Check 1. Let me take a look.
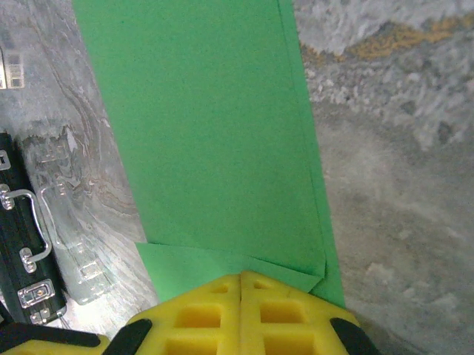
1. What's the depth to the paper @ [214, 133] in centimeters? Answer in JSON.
{"answer_cm": 8.8}
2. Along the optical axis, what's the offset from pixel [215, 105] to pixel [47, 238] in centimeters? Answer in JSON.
{"answer_cm": 33.8}
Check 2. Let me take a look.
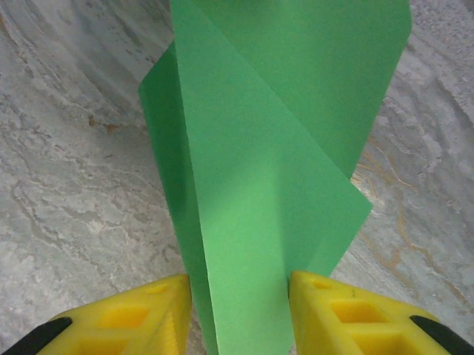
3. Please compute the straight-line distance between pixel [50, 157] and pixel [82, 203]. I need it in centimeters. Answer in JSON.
{"answer_cm": 2.1}
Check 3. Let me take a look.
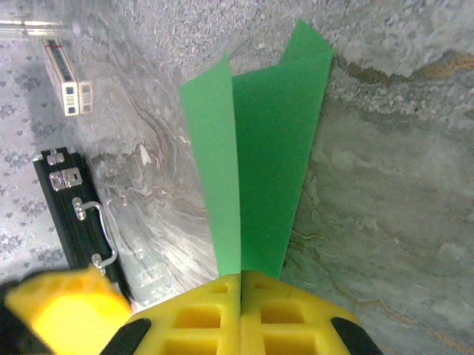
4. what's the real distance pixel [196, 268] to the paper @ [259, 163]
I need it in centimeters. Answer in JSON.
{"answer_cm": 12.6}
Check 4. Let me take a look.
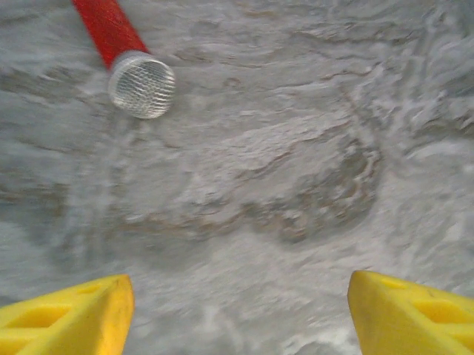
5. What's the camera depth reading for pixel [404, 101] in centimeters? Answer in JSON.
{"answer_cm": 24.5}
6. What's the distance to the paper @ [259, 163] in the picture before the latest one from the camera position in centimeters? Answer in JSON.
{"answer_cm": 12.2}
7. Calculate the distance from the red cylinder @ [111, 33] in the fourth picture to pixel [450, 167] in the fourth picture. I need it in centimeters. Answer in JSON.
{"answer_cm": 29.3}
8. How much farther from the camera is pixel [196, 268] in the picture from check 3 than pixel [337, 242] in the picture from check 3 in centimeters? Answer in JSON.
{"answer_cm": 11.4}
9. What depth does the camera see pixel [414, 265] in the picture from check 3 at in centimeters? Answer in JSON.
{"answer_cm": 8.1}
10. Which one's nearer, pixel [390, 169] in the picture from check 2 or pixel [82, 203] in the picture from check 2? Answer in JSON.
{"answer": "pixel [82, 203] in the picture from check 2"}
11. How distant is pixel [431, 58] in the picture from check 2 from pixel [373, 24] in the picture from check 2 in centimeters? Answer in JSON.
{"answer_cm": 4.5}
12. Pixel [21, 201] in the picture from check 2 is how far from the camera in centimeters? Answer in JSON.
{"answer_cm": 10.2}
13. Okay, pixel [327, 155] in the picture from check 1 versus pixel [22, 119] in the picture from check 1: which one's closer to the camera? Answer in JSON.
{"answer": "pixel [327, 155] in the picture from check 1"}
